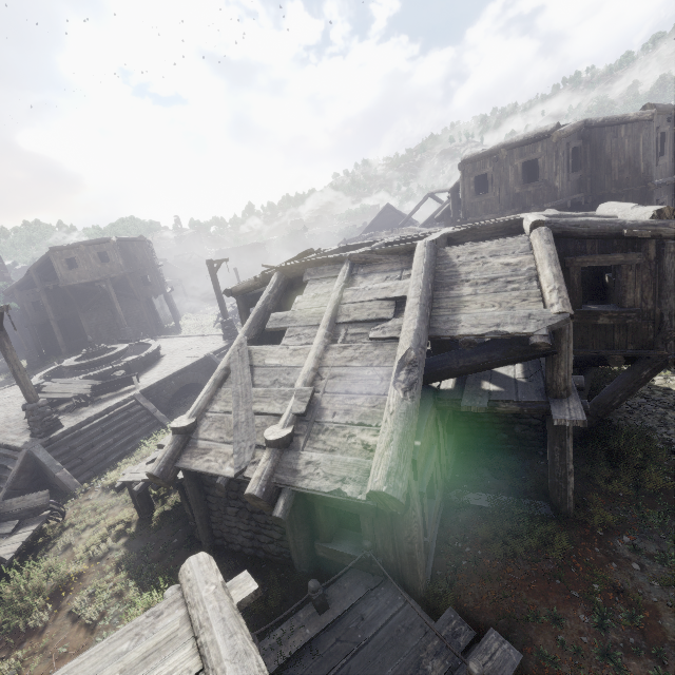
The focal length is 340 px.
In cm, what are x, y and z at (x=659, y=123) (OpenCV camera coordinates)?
(1294, -858, 1355)

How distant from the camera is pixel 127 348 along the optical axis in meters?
18.8

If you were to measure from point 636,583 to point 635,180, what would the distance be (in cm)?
1523

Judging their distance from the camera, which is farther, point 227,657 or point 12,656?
point 12,656

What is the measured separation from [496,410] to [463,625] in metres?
3.62

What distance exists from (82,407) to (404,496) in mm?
15005

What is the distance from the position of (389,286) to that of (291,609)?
635cm

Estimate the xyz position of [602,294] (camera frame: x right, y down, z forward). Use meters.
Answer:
(8.77, -1.41, 11.16)

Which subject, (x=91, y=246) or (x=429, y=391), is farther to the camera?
(x=91, y=246)

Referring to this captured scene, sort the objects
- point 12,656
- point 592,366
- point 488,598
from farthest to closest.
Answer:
point 592,366 → point 12,656 → point 488,598

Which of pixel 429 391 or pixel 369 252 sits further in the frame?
pixel 369 252

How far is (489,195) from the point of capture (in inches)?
649

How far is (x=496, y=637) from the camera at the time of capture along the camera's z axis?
5031mm

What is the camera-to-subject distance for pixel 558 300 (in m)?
5.94

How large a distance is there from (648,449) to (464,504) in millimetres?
4749

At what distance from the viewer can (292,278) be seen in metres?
10.7

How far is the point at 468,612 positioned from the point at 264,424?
15.8 ft

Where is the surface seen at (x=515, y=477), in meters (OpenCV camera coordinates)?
(4.31, 3.39, 8.19)

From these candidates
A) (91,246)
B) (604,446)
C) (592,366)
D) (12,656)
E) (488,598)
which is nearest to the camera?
(488,598)

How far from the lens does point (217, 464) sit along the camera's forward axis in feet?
20.8

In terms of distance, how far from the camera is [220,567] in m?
7.41

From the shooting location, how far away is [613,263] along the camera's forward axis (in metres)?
7.07

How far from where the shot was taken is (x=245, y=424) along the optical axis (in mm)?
6668
